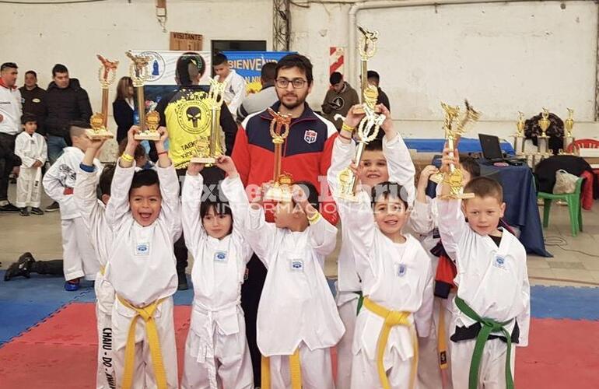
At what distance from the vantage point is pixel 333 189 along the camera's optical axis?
320cm

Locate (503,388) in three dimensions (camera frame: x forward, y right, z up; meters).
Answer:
(3.20, 0.91, -0.87)

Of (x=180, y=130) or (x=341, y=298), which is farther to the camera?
(x=180, y=130)

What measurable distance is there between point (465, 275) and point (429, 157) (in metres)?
5.84

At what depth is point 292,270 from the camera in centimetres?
316

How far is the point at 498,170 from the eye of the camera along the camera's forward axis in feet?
22.6

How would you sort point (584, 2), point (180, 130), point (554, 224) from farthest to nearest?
point (584, 2), point (554, 224), point (180, 130)

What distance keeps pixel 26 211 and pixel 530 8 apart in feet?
26.7

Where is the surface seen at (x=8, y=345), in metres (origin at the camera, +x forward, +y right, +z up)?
(4.57, -1.85, -0.96)

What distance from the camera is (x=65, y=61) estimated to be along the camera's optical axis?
41.0ft

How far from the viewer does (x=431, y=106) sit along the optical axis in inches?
468

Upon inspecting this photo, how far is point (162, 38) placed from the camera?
12.2 meters

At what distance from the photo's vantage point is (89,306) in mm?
5418

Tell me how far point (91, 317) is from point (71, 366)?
939mm

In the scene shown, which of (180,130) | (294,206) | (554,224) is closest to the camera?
(294,206)

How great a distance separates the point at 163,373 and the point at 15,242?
4.99 metres

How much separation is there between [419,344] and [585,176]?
5528mm

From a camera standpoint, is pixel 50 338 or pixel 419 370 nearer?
pixel 419 370

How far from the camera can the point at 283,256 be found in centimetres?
317

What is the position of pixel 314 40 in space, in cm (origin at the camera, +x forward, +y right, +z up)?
(1202, 25, 258)

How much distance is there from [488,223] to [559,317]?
2.29 meters

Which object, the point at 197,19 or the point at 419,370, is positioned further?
the point at 197,19

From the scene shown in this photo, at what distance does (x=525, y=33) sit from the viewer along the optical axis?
37.3 ft
